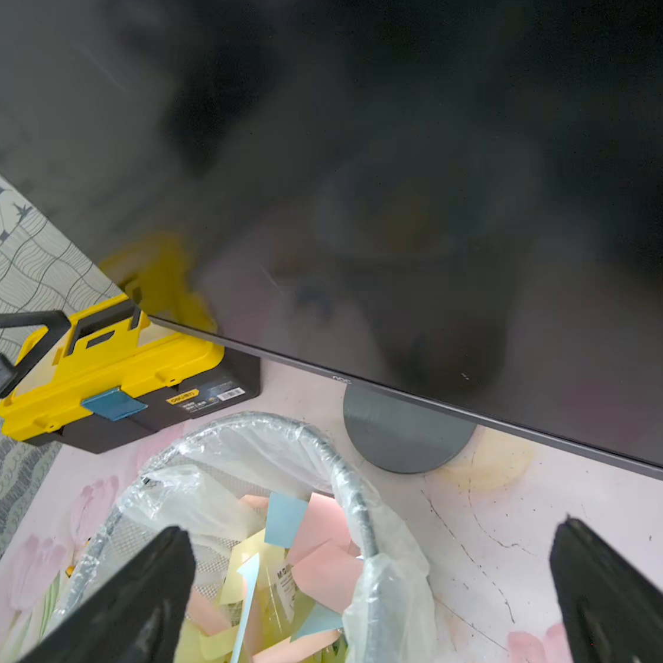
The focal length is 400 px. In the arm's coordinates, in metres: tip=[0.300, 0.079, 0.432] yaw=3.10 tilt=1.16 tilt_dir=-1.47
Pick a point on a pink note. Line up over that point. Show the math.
Pink note: at (327, 573)
Going straight down, the gripper lands at: (492, 628)
Gap right in the picture ≈ -0.122 m
Gap up in the picture ≈ 0.030 m
Picture right, in the arm's axes = (cos(yaw), sin(yaw)) = (cos(3.10), sin(3.10)) = (-0.999, 0.042)
Picture up, in the arm's axes = (-sin(yaw), cos(yaw)) = (-0.042, -0.999)
Move = gap right × picture right + gap up × picture up = -0.122 × (-0.999, 0.042) + 0.030 × (-0.042, -0.999) = (0.121, -0.035) m
Goal = tip + move = (0.300, 0.079) + (0.121, -0.035) = (0.421, 0.044) m
Length of the move = √(0.121² + (-0.035)²) = 0.126 m
Lined up to begin with (within 0.02 m)? 0.126 ≥ 0.02, so no
